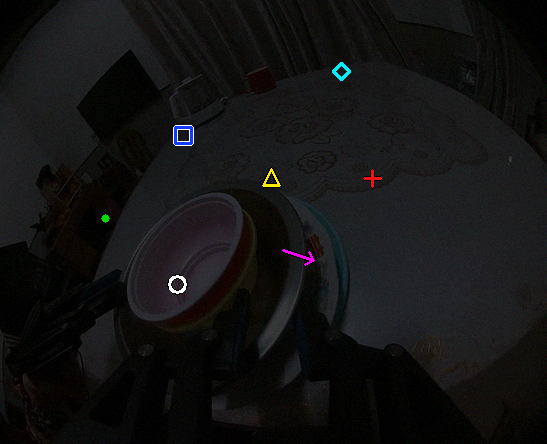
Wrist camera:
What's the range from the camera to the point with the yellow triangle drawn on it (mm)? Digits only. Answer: 282
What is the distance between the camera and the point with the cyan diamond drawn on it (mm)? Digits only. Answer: 532
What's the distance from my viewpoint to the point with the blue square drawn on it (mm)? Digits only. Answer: 642
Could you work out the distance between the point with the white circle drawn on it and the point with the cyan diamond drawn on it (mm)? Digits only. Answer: 798
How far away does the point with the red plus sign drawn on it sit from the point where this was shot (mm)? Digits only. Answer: 216
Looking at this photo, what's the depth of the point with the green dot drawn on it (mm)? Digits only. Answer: 2276
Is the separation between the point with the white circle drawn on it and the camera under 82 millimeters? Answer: nope
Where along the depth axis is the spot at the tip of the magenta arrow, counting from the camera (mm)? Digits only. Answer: 144
